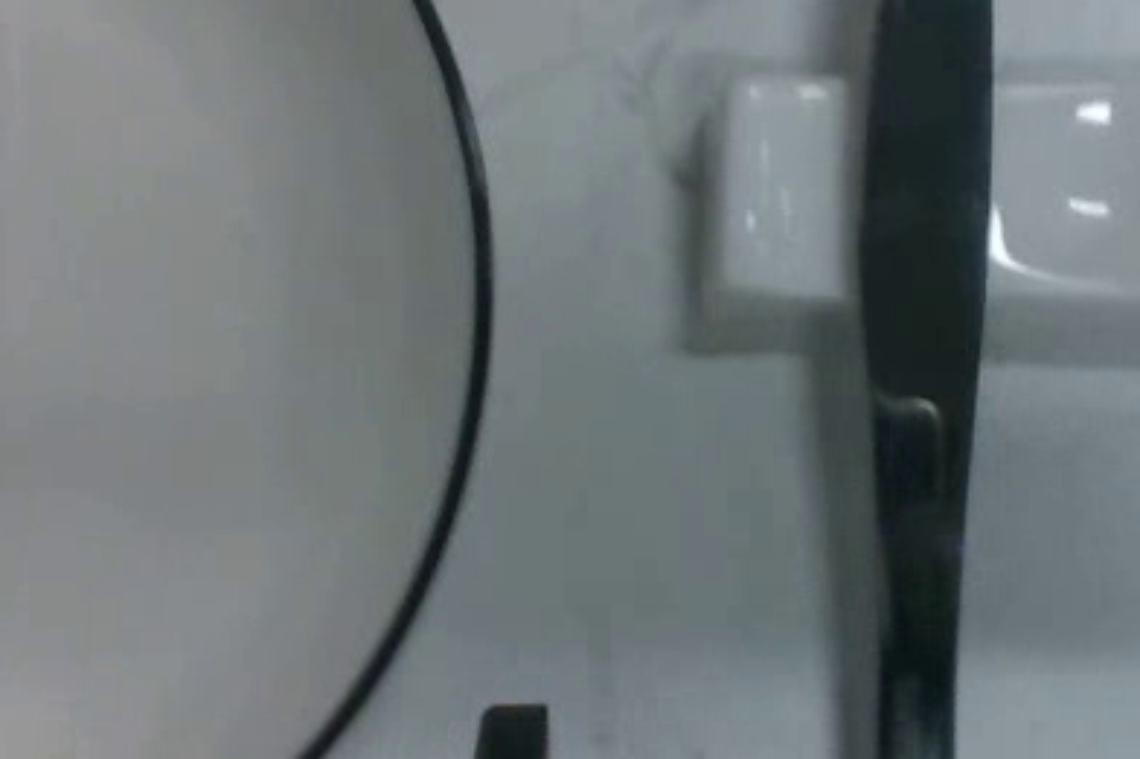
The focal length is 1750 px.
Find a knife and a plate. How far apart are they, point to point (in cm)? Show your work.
Knife: at (934, 65), depth: about 22.7 cm
Plate: at (100, 268), depth: about 23.6 cm
Offset in the image plane: about 11.3 cm
Depth offset = 23.6 - 22.7 = 0.9 cm
Straight-line distance = sqrt(offset in the image plane^2 + depth offset^2) = sqrt(11.3^2 + 0.9^2) = 11.3 cm
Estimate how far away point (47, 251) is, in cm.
23.6
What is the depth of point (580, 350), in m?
0.236
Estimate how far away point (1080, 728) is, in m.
0.230
